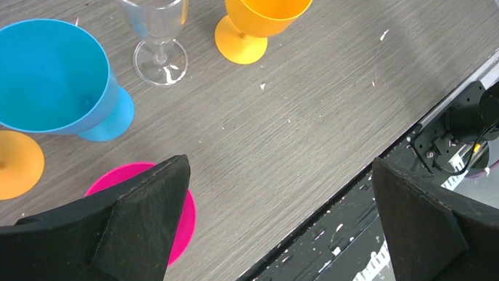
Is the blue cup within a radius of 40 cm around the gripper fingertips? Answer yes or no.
Yes
